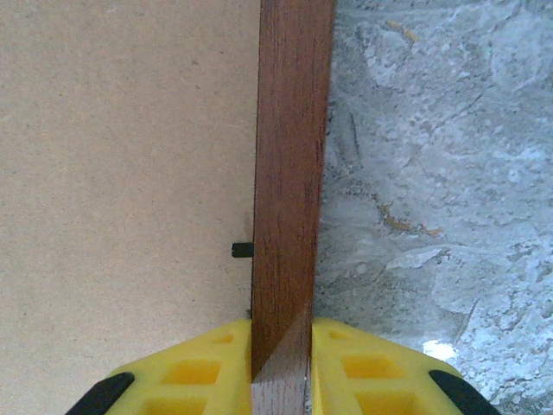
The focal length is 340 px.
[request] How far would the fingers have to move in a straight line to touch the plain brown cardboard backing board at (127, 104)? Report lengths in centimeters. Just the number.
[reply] 7.7
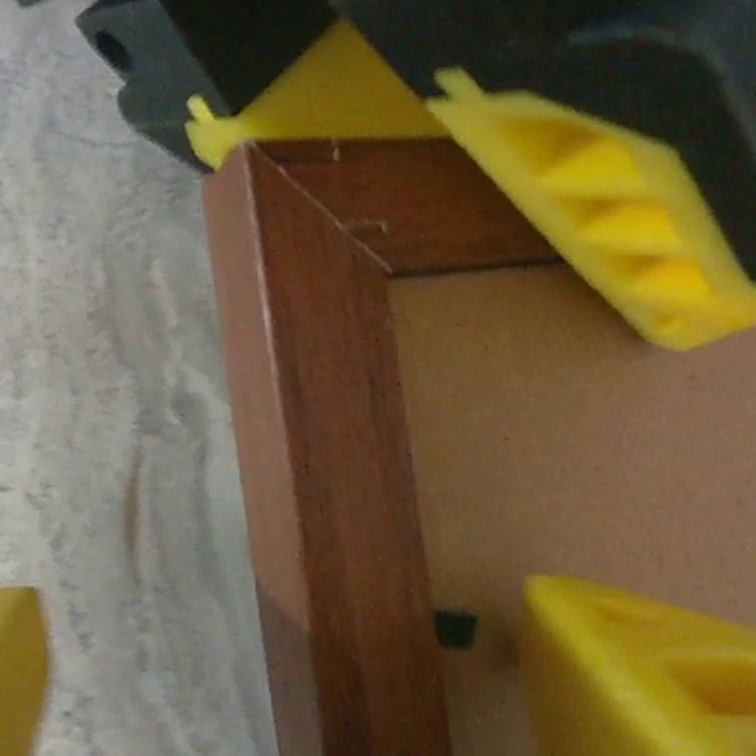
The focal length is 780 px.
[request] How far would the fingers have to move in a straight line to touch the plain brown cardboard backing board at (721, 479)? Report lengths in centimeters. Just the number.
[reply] 7.0
